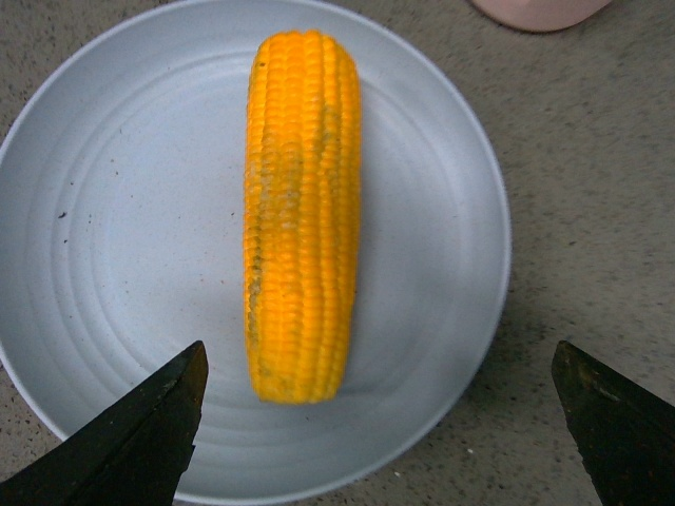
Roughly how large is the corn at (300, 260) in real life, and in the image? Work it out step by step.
Actual size ~ 14.2 cm
Edge pixels: (298, 403), (304, 33)
Size in pixels = sqrt((304 - 298)**2 + (403 - 33)**2) = 370 px
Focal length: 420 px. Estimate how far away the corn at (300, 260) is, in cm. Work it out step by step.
Depth = focal length * actual size / size in pixels = 420 * 14.2 / 370 = 16.1 cm
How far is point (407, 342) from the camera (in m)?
0.189
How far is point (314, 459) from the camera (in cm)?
16.9
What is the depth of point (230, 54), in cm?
20.4
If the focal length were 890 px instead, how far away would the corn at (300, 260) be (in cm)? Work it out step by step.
Depth = focal length * actual size / size in pixels = 890 * 14.2 / 370 = 34.2 cm
